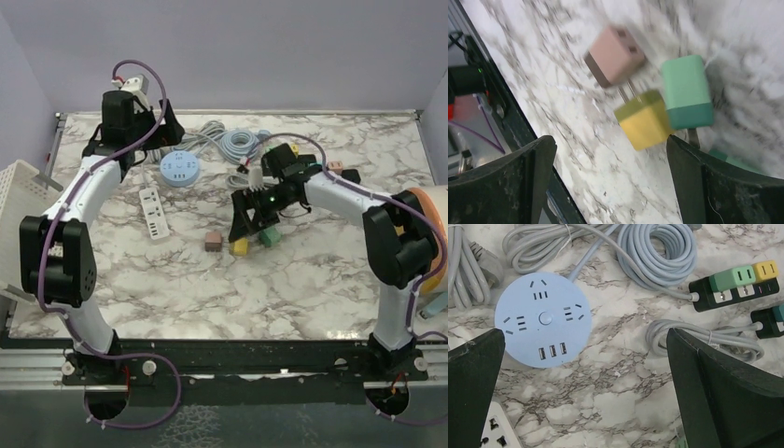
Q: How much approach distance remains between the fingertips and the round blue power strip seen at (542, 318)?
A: Roughly 101 mm ahead of the tips.
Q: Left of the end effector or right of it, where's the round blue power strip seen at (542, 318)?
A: Left, as far as I can tell.
